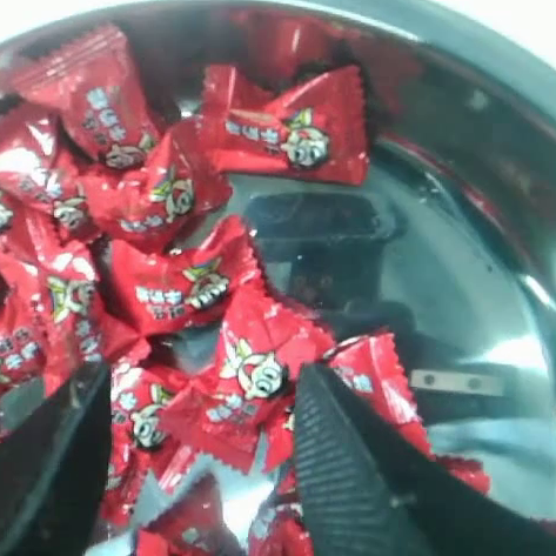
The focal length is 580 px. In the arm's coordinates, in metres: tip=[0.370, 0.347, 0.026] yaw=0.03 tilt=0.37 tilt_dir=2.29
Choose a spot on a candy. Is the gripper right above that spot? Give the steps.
Candy: at (252, 373)
Going straight down, the gripper lands at: (224, 376)
Offset right in the image: about 0.007 m
Offset up in the image: about 0.001 m
Image right, in the arm's axes = (cos(yaw), sin(yaw)) = (cos(0.03), sin(0.03)) = (1.000, 0.030)
Image up, in the arm's axes = (-sin(yaw), cos(yaw)) = (-0.030, 1.000)
Move = offset right * image right + offset up * image up = 0.007 * (1.000, 0.030) + 0.001 * (-0.030, 1.000) = (0.007, 0.001) m
Target = tip + move = (0.370, 0.347) + (0.007, 0.001) = (0.377, 0.348) m
Distance to move = sqrt(0.007^2 + 0.001^2) = 0.007 m
Lined up (within 0.02 m)? 0.007 < 0.02, so yes
